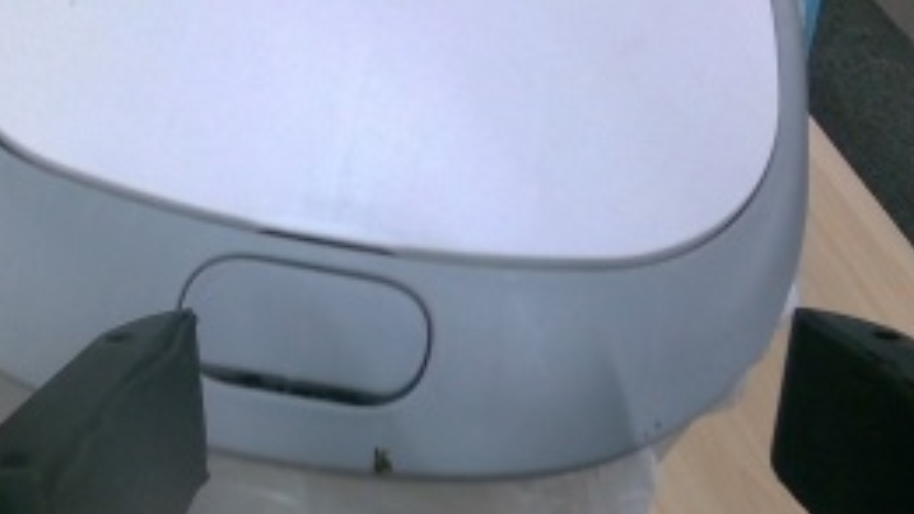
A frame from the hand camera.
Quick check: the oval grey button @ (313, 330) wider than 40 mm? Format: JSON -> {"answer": false}
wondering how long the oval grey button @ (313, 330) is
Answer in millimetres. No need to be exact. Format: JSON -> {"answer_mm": 38}
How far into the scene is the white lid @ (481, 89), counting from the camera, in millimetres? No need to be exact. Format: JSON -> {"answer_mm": 146}
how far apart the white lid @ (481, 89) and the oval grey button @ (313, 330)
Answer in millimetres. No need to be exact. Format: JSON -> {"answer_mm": 58}
